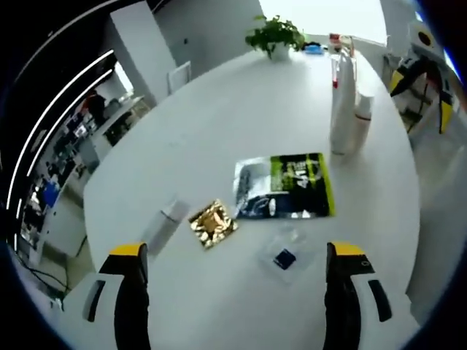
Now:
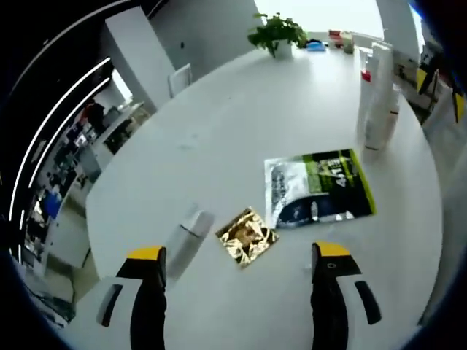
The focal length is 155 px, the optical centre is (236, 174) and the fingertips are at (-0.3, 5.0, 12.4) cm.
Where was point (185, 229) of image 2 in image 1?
[164, 214]
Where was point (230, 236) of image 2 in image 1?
[199, 223]
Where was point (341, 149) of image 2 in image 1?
[309, 152]
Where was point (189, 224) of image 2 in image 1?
[167, 210]
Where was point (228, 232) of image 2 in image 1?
[198, 219]
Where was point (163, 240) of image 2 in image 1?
[145, 224]
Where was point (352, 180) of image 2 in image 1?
[315, 182]
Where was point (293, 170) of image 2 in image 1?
[259, 170]
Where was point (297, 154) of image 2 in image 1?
[268, 155]
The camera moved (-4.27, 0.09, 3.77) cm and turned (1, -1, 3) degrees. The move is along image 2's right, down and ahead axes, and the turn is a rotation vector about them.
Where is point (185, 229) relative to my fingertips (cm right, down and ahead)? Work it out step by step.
Match in image 1: (164, 214)
Lens distortion: too large to triangulate
Depth ≈ 19.9 cm
Right of the camera ≈ -7.2 cm
Down from the camera ≈ 7.7 cm
Offset = (right, down, depth) - fingertips = (-7.2, 7.7, 19.9) - (-0.3, 5.0, 12.4) = (-6.9, 2.7, 7.5) cm
If I closed now, would that point be between the fingertips? no
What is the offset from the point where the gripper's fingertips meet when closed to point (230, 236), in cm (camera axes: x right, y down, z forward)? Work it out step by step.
Match in image 1: (199, 223)
Lens distortion: small
With the camera's turn undone = (199, 223) rotated by (-1, 1, -3) degrees = (204, 228)
Parallax in x = 204 - 230 = -26 px
Pixels from centre = 204 - 236 = -32 px
Depth = (focal length · move right - pixels from centre · move ahead) / parallax = (155 · (-4.27) - (-32) · 3.77) / (-26) = (-661.85 - (-120.64)) / (-26) = -541.21 / (-26) = 20.8 cm
Right of the camera ≈ -0.9 cm
Down from the camera ≈ 8.8 cm
Offset = (right, down, depth) - fingertips = (-0.9, 8.8, 20.8) - (-0.3, 5.0, 12.4) = (-0.6, 3.8, 8.4) cm
If I closed now, would that point be between the fingertips? no
